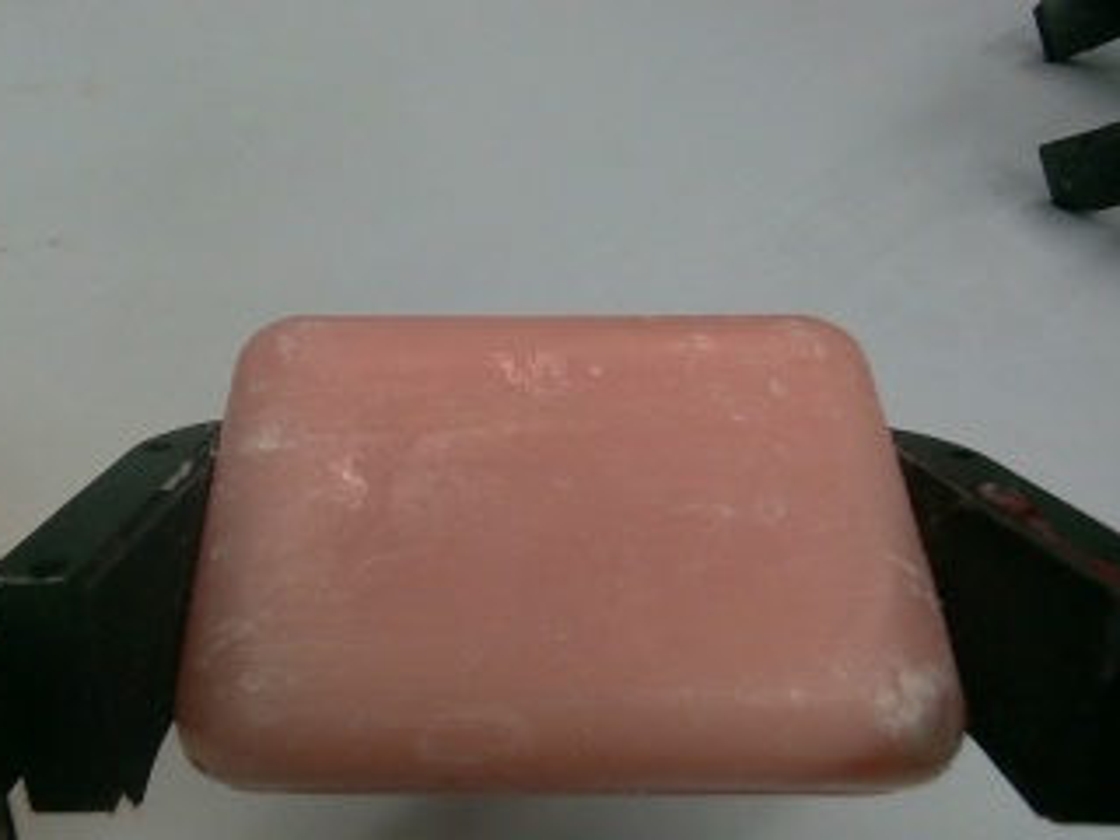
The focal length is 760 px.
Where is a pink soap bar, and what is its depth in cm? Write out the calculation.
Pixel: (565, 582)
Endpoints: (204, 554), (922, 554)
Apparent span = 922 - 204 = 718 px
Actual span ~ 7.2 cm
Depth = focal length * actual span / apparent span = 760 * 7.2 / 718 = 7.6 cm
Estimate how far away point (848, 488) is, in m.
0.077
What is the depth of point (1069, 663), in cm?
6.5
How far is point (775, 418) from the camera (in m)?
0.081
